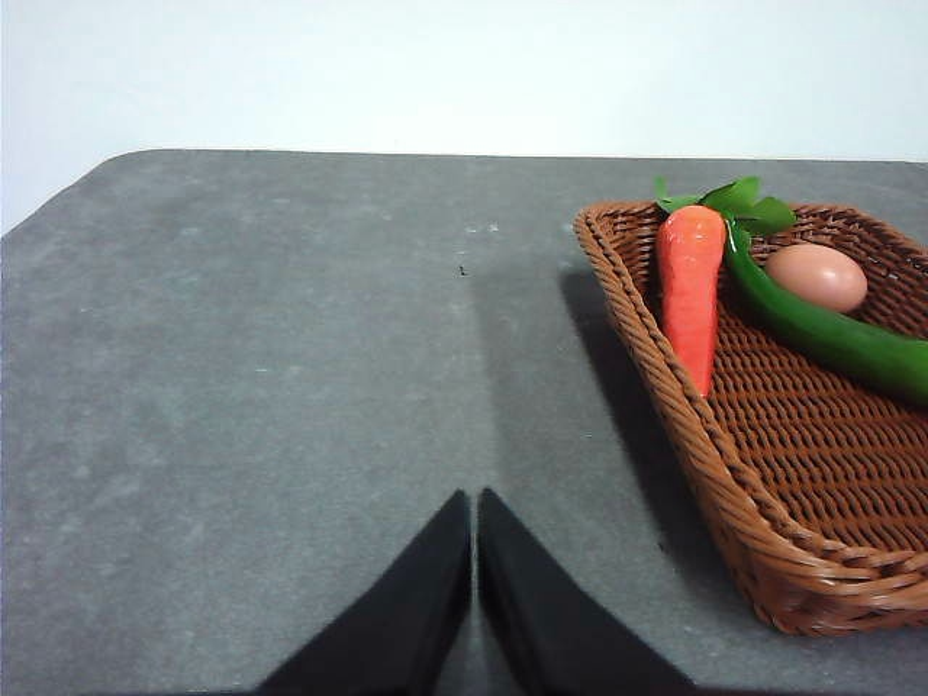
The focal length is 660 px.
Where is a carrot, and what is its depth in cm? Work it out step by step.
Pixel: (695, 290)
Endpoints: (662, 298), (716, 303)
Span in the image = √((716 - 662)² + (303 - 298)²) = 54 px
Actual span ≈ 2.9 cm
Depth = focal length × actual span / span in the image = 660 × 2.9 / 54 = 35.4 cm
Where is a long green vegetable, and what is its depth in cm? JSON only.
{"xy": [834, 338], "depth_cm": 34.8}
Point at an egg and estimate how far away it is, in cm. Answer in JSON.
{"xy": [815, 277], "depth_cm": 38.8}
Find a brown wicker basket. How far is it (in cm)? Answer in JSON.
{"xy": [812, 495], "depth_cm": 27.8}
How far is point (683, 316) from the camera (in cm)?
34.0
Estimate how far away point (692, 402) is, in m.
0.245
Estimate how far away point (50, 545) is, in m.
0.258
